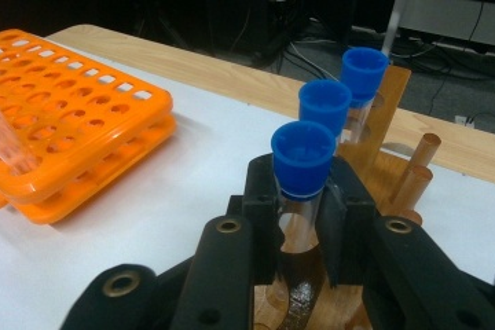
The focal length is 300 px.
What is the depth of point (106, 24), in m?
1.279
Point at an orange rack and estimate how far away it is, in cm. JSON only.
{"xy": [87, 114], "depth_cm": 21.5}
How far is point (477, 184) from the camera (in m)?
0.229
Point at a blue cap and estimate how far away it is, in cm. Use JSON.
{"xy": [323, 94], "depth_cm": 7.8}
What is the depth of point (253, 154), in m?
0.253
